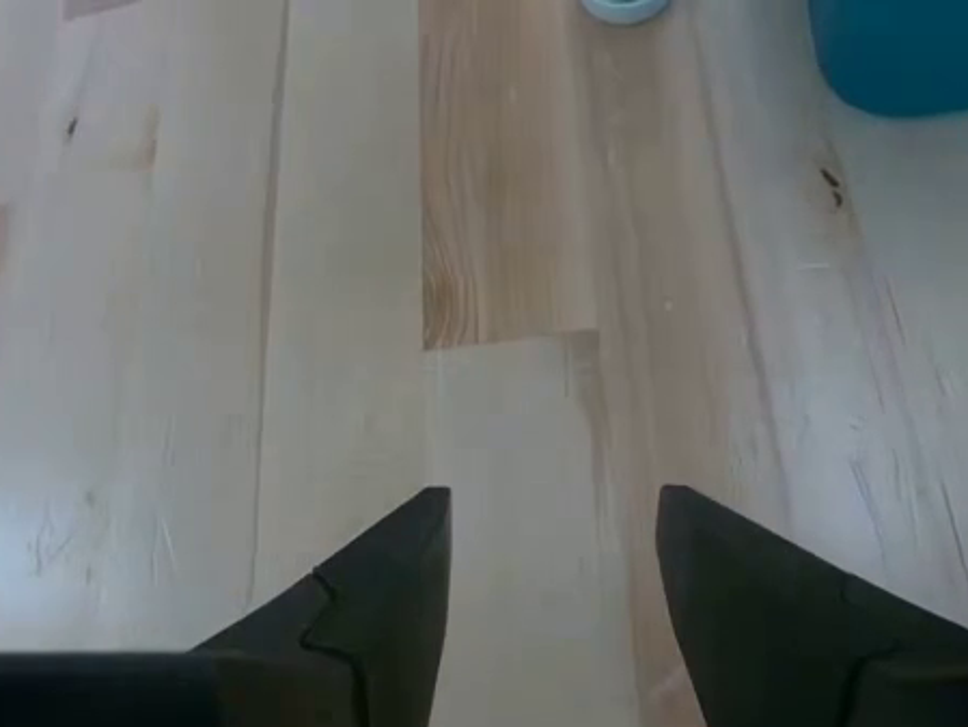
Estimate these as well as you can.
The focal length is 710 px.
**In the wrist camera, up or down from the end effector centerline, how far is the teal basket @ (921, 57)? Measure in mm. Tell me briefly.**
71 mm up in the wrist view.

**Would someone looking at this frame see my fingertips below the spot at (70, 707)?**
No.

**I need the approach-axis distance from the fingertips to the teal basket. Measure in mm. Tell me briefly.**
69 mm or so.

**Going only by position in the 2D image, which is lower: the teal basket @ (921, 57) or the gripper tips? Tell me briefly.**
The gripper tips are lower in the 2D image.

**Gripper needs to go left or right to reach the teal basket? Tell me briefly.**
Looks like right.

